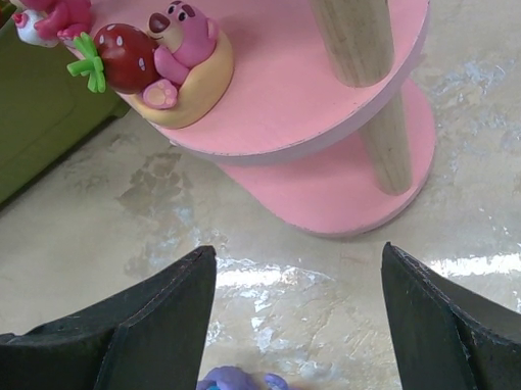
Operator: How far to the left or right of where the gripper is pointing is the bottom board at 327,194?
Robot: 2.5 cm right
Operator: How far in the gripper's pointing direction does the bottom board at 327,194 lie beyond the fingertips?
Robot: 15.5 cm
